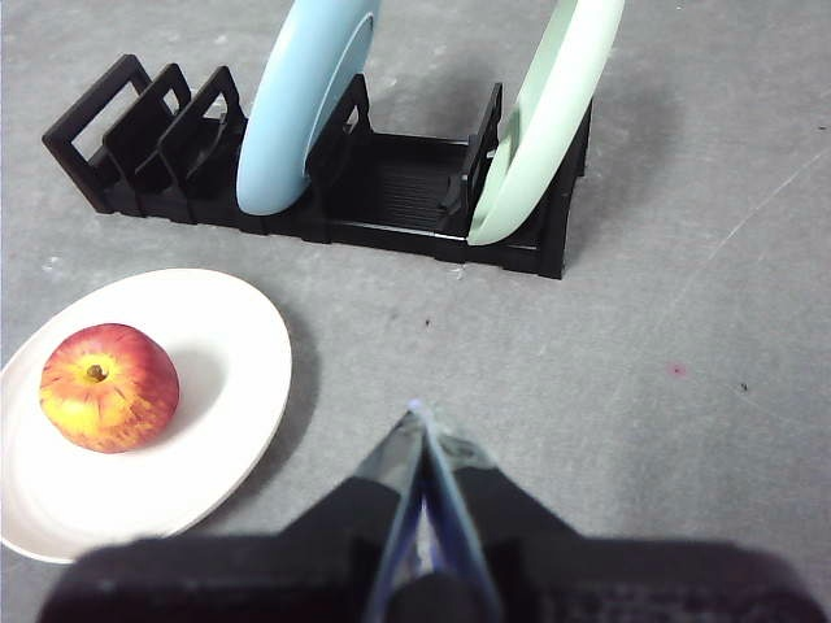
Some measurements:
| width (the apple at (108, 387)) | 75 millimetres. |
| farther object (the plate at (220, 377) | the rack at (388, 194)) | The rack. |
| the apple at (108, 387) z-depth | 321 millimetres. |
